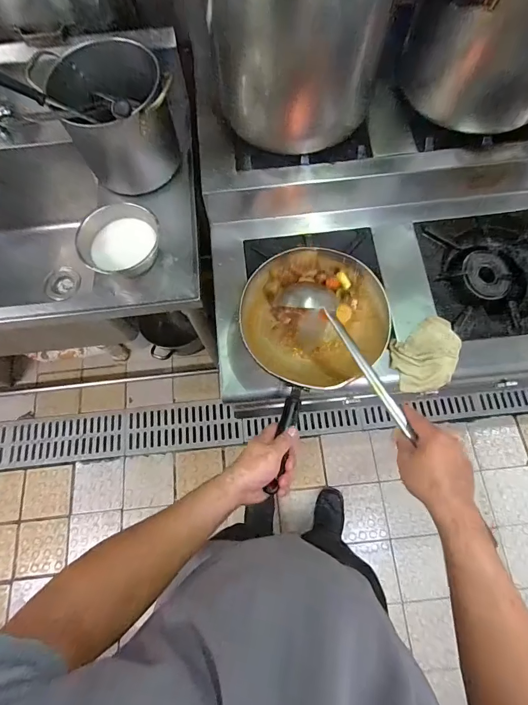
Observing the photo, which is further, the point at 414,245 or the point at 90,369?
the point at 90,369

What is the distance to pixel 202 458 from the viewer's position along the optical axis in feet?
4.811

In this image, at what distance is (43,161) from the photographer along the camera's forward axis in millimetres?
1085

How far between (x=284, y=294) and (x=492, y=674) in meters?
0.581

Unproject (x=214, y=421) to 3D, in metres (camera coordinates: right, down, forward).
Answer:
(-0.212, 0.294, 1.517)

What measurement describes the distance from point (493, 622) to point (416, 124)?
916mm

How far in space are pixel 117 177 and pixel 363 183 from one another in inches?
23.27

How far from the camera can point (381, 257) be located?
831mm

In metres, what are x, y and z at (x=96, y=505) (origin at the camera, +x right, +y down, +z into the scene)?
(-0.672, 0.613, 1.417)

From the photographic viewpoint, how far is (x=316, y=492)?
1421mm

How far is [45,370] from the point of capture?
1.565m

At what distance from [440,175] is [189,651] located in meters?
0.980

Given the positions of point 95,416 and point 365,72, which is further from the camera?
point 95,416

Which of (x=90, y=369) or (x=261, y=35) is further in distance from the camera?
(x=90, y=369)

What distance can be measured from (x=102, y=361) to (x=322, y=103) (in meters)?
1.326

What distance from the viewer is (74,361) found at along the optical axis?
1.535 metres

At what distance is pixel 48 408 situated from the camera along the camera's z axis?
1.546 meters

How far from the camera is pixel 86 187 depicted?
46.12 inches

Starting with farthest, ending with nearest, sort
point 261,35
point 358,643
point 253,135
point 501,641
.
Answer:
point 253,135 → point 261,35 → point 501,641 → point 358,643

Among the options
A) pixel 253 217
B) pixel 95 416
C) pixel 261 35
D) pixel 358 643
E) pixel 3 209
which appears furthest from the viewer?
pixel 95 416

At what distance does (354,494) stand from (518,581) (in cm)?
65.7

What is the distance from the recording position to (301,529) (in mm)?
1380

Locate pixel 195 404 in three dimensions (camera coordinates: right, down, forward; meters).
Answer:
(-0.295, 0.227, 1.535)
